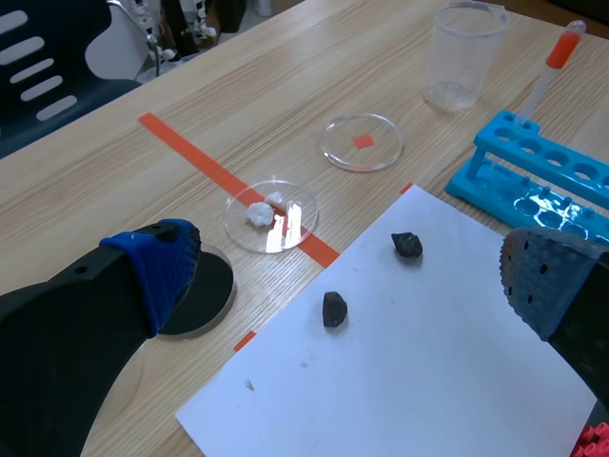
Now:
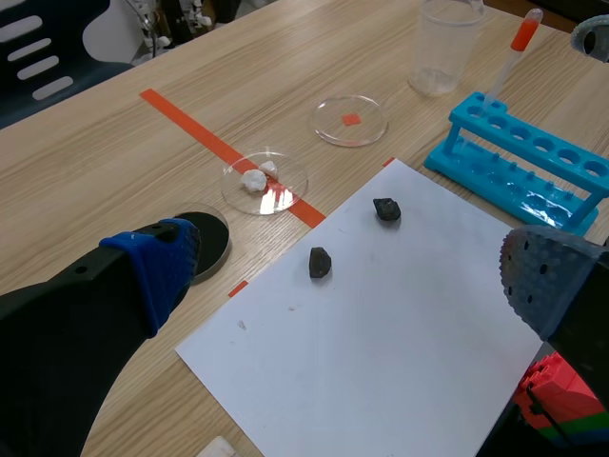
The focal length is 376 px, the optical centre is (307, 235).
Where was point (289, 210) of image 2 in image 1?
[299, 247]
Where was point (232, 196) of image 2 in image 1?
[237, 232]
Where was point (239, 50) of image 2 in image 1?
[242, 68]
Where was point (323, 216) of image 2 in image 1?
[336, 253]
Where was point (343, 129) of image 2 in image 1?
[355, 153]
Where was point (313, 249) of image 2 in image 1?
[327, 295]
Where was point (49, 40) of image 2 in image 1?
[51, 60]
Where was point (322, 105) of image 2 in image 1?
[331, 125]
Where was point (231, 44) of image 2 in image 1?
[234, 61]
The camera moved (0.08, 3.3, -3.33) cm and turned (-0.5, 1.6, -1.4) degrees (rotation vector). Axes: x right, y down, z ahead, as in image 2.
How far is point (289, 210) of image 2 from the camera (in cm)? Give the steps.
Same point in image 1: (299, 247)
Lens distortion: small
Corrected for the turn = (299, 247) rotated by (0.5, -1.6, 1.4) degrees = (288, 243)
Shift in y = 243 - 210 = 33 px
Pixels from centre = 243 - 235 = 8 px
Depth = (focal length · move down - pixels from centre · move ahead) / shift = (376 · 3.3 - 8 · (-3.33)) / 33 = (1240.8 - (-26.64)) / 33 = 1267.44 / 33 = 38.4 cm
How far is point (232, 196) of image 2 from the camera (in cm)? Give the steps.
Same point in image 1: (237, 232)
Lens distortion: small
Corrected for the turn = (237, 232) rotated by (0.5, -1.6, 1.4) degrees = (226, 227)
Shift in y = 227 - 196 = 31 px
Pixels from centre = 227 - 235 = -8 px
Depth = (focal length · move down - pixels from centre · move ahead) / shift = (376 · 3.3 - (-8) · (-3.33)) / 31 = (1240.8 - 26.64) / 31 = 1214.16 / 31 = 39.2 cm
